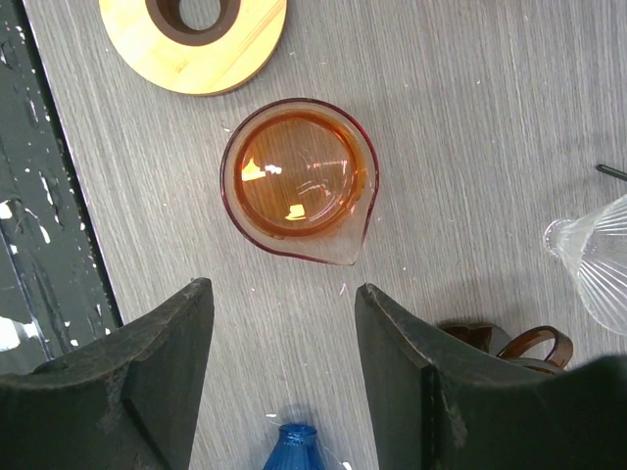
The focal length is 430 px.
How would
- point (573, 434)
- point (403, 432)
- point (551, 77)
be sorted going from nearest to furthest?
point (573, 434), point (403, 432), point (551, 77)

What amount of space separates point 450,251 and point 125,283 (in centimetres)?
25.5

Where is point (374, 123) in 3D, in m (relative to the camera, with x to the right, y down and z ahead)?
(0.045, -0.082, 0.316)

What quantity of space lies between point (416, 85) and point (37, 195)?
11.51 inches

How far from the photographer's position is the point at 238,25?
27.3 centimetres

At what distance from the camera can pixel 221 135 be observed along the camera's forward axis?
0.31 m

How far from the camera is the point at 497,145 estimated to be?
1.069 ft

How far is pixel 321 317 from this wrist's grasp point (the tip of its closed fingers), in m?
0.20

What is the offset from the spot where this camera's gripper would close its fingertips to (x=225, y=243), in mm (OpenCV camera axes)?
(-57, -14, 175)

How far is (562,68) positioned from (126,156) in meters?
0.33

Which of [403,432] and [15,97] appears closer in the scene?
[403,432]

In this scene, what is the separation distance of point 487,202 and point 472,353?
0.27 m

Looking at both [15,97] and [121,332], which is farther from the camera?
[15,97]

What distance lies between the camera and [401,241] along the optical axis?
0.33 meters

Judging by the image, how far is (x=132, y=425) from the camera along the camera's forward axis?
0.236 feet

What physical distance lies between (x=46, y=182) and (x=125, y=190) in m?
0.06

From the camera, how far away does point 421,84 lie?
31.4cm

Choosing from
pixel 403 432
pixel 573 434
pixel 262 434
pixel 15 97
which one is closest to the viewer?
pixel 573 434

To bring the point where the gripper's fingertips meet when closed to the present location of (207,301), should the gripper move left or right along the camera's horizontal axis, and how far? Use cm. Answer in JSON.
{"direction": "left", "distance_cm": 2.5}

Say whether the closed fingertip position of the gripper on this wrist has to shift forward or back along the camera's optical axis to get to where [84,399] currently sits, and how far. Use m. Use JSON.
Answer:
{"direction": "back", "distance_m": 0.094}

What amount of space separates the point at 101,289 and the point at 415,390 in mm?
306

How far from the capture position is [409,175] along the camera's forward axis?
325 mm

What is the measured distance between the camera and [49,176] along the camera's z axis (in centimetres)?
30.4

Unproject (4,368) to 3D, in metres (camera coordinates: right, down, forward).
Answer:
(-0.249, 0.108, 0.324)

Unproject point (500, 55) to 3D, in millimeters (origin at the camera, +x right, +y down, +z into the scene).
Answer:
(135, -131, 314)

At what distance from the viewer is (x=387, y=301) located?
11.7 cm

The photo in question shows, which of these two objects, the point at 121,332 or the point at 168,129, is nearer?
the point at 121,332
